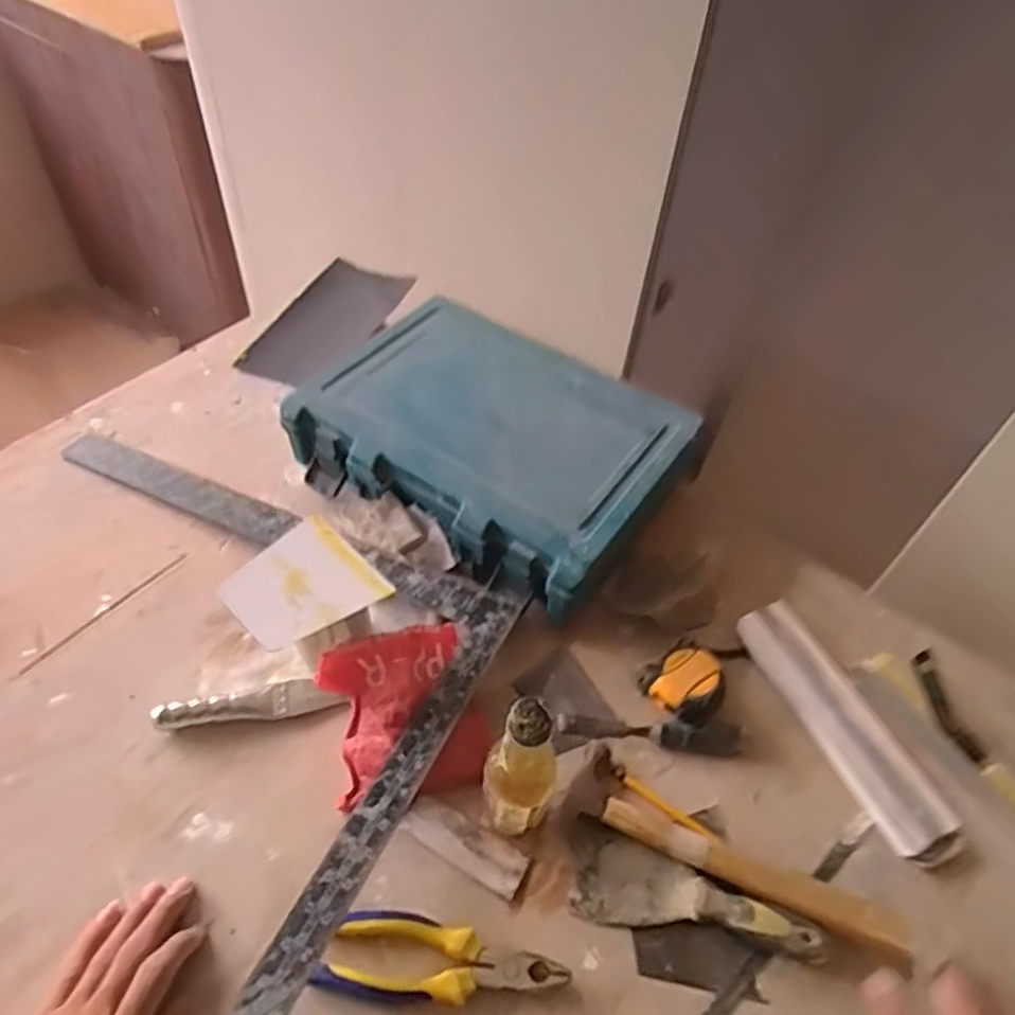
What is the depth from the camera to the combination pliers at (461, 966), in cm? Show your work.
Opposite edges: (313, 968), (572, 975)
Actual size across the line of sight ≈ 20.1 cm
Apparent size = √((572 - 313)² + (975 - 968)²) = 259 px
Focal length ≈ 700 px
Depth = focal length · actual size / apparent size = 700 · 20.1 / 259 = 54.3 cm
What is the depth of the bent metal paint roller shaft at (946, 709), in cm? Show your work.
Opposite edges: (916, 654), (978, 765)
Actual size across the line of sight ≈ 12.2 cm
Apparent size = √((978 - 916)² + (765 - 654)²) = 127 px
Depth = focal length · actual size / apparent size = 700 · 12.2 / 127 = 67.2 cm
